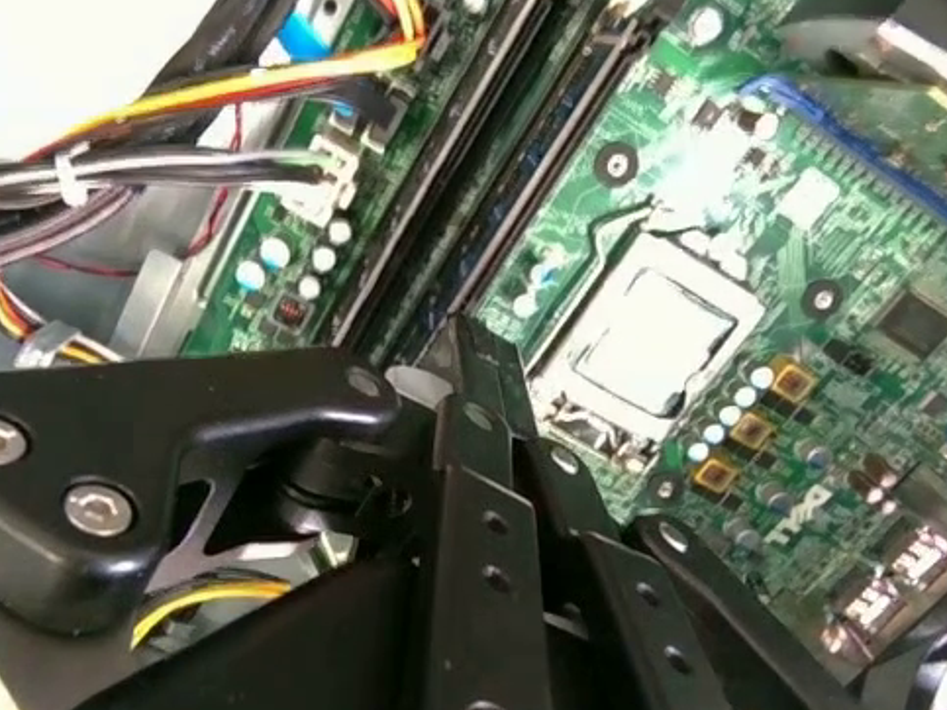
* **the square metal CPU socket physical width (meters):** 0.054
* **camera-to-square metal CPU socket distance (meters):** 0.225
